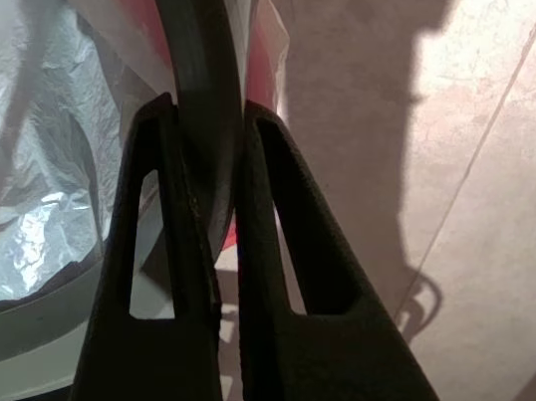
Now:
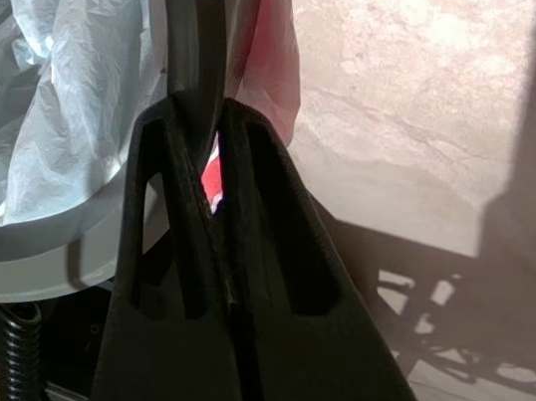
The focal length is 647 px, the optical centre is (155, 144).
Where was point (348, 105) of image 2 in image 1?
hidden
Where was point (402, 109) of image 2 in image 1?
hidden
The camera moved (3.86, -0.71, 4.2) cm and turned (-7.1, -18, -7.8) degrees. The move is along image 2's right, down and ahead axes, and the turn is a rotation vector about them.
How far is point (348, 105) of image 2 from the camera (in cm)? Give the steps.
In image 1: hidden, so can't triangulate
Depth ≈ 45.3 cm
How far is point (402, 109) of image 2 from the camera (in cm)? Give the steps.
In image 1: hidden, so can't triangulate
Depth ≈ 43.5 cm
